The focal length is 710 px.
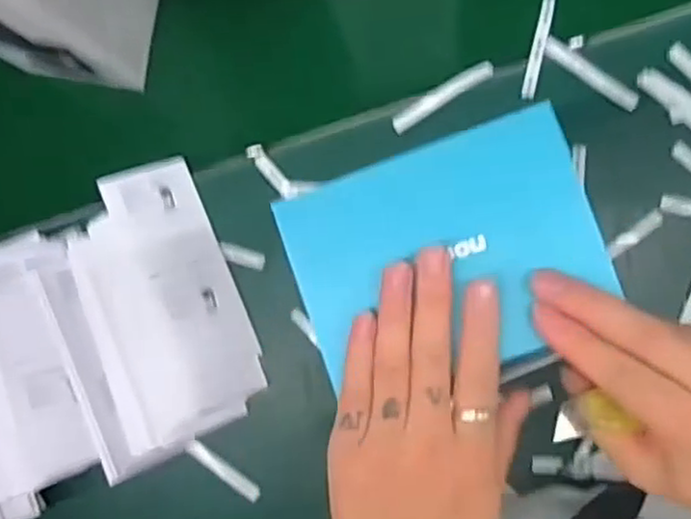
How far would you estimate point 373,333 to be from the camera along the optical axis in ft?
1.12

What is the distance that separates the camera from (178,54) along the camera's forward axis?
29.25 inches

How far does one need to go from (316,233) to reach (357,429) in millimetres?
100

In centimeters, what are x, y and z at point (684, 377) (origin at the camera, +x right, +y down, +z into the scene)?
(14.9, 5.2, 31.0)

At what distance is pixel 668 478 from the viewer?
1.091 feet

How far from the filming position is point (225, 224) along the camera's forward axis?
0.61 metres

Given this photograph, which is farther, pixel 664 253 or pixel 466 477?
pixel 664 253

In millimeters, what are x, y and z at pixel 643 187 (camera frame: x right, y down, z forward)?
(238, -57, 564)

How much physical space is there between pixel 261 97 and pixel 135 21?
0.745 feet

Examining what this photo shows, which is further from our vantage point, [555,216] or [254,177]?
[254,177]

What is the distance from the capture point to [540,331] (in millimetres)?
334

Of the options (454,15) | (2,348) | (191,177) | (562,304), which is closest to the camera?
(562,304)

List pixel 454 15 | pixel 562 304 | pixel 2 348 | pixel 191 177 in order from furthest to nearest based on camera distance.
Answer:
pixel 454 15 → pixel 191 177 → pixel 2 348 → pixel 562 304

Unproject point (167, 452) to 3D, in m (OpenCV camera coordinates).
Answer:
(-0.145, 0.157, 0.575)

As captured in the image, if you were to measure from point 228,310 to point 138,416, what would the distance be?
0.11 m

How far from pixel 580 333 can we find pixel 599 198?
0.902 ft

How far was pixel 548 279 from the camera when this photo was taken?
328mm

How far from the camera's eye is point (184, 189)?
59.9 cm

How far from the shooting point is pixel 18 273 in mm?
560

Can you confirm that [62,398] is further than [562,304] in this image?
Yes

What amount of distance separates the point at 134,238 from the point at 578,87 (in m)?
0.38

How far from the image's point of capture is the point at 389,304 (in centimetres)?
33.9

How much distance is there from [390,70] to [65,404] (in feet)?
1.61
